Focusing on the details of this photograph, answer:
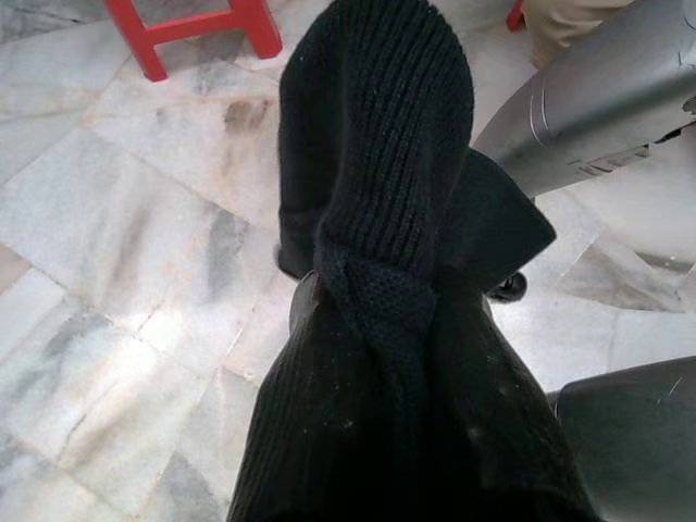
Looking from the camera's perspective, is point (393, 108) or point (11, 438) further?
point (11, 438)

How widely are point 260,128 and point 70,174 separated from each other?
0.449 metres

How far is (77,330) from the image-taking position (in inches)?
35.39

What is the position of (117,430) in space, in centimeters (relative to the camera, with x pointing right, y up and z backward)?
(-44.8, -32.4, -83.9)

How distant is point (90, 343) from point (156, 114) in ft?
1.721

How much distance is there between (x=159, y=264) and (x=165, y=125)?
0.329m

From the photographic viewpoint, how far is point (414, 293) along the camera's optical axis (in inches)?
2.61

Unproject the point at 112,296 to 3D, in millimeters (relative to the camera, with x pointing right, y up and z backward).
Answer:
(-496, -73, -908)

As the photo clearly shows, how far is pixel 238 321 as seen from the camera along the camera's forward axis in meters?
0.864

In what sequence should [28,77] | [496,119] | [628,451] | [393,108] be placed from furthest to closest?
[28,77] → [496,119] → [628,451] → [393,108]

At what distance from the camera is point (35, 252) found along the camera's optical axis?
95.5cm

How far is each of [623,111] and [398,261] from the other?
287 mm

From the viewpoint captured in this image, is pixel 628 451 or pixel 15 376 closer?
pixel 628 451

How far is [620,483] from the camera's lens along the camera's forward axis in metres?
0.247

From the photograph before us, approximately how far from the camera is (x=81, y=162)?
999 mm

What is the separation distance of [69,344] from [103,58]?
68.9cm

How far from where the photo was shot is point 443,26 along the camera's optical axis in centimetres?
7.0

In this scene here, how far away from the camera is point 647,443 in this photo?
9.11 inches

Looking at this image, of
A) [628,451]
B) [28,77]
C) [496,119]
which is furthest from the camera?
[28,77]

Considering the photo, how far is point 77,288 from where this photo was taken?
922 millimetres

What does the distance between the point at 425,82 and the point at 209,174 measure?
0.959 meters

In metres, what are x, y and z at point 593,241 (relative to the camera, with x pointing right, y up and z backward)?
(0.465, 0.037, -0.844)

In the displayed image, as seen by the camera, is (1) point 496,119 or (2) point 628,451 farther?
(1) point 496,119
